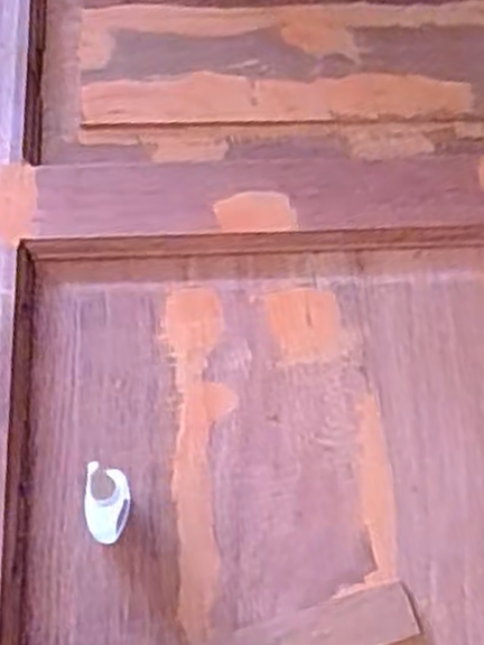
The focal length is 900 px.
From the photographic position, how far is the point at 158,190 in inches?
24.38

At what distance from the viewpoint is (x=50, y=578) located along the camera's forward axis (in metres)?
0.504

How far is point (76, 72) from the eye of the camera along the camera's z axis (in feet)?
2.205

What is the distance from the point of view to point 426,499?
0.526 m

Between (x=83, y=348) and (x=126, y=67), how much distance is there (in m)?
0.233

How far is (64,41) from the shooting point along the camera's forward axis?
27.02 inches

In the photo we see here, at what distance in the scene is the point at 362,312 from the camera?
1.927ft

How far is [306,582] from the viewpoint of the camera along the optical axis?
1.651ft

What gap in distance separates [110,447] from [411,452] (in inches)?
7.14

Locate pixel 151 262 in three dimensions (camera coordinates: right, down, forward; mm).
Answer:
(-60, -40, 601)

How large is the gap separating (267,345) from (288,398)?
3.8 centimetres

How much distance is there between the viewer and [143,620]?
0.496 metres

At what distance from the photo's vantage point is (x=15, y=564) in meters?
0.502

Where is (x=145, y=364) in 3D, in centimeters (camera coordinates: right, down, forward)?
(-6.1, 2.7, 56.2)

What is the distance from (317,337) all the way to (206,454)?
105 mm

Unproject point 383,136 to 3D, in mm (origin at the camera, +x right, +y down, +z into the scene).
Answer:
(103, -136, 661)
